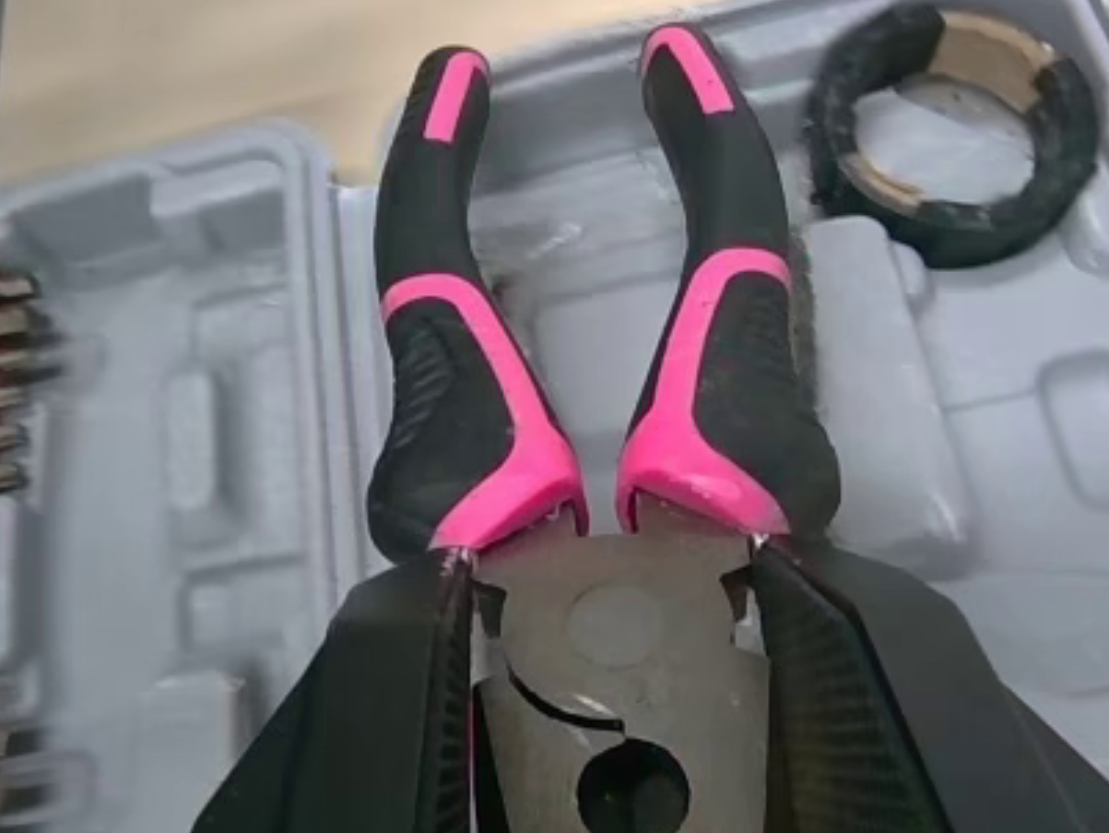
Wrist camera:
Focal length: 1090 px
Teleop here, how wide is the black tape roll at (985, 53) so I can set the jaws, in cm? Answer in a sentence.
I'd put it at 4.4 cm.
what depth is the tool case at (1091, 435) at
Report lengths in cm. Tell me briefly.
Approximately 15.4 cm.
